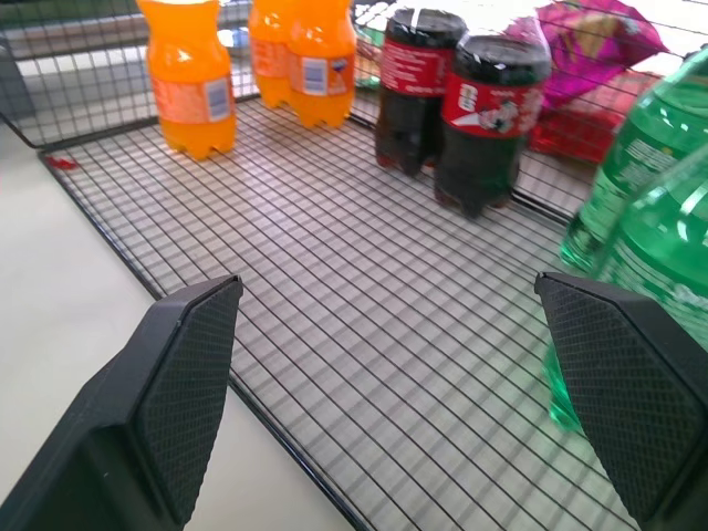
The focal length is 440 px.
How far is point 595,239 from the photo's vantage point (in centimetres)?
26.6

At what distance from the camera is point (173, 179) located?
36.2cm

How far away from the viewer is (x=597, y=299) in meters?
0.079

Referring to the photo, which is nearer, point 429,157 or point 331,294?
point 331,294

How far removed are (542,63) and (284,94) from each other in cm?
25.0

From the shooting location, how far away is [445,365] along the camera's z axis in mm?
240

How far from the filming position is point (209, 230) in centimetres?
31.4

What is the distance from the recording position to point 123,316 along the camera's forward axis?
0.819 ft

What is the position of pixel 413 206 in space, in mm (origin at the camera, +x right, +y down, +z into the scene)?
(51, -47, 353)

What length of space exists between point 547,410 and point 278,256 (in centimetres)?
18.5

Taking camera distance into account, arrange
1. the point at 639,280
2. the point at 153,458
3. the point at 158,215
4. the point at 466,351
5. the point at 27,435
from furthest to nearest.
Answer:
the point at 158,215
the point at 466,351
the point at 27,435
the point at 639,280
the point at 153,458

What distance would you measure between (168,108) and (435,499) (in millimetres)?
318

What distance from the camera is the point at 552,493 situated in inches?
7.57

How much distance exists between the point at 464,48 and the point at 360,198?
0.444 ft

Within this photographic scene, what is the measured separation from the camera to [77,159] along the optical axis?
374mm

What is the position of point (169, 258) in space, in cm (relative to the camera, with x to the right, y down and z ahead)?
(-11.9, -0.4, 28.9)

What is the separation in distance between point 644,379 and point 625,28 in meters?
0.446

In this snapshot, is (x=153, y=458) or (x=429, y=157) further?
(x=429, y=157)

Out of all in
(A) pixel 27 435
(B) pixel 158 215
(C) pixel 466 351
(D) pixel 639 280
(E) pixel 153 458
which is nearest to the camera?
(E) pixel 153 458

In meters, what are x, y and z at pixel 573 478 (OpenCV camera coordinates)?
(0.102, 0.097, 0.197)

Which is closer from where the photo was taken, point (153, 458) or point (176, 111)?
point (153, 458)

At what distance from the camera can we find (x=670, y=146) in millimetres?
214

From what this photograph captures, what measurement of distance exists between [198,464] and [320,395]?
15.1cm
